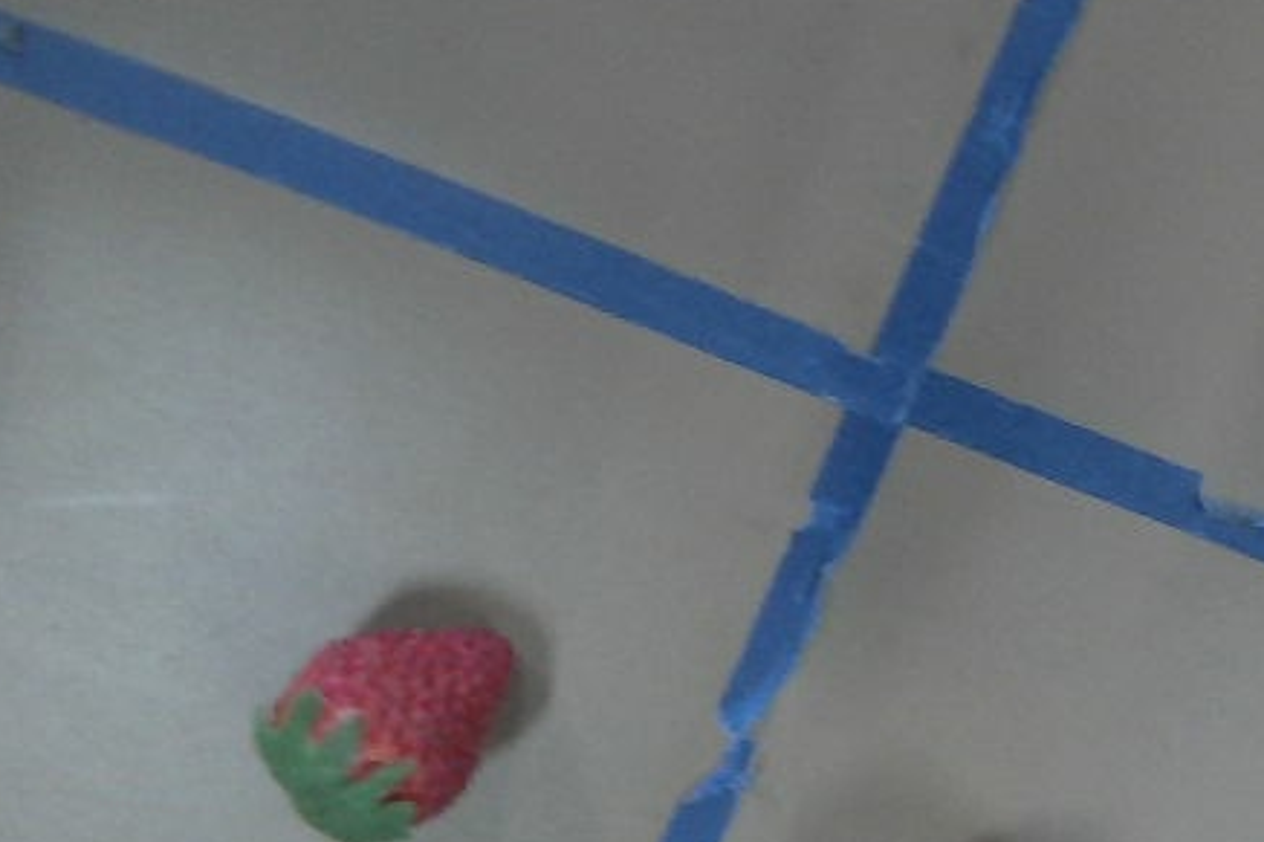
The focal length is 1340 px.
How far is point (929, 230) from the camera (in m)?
0.205
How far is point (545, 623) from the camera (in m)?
0.218
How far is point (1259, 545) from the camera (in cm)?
22.1
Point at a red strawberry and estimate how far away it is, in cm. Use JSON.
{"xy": [371, 739], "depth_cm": 19.3}
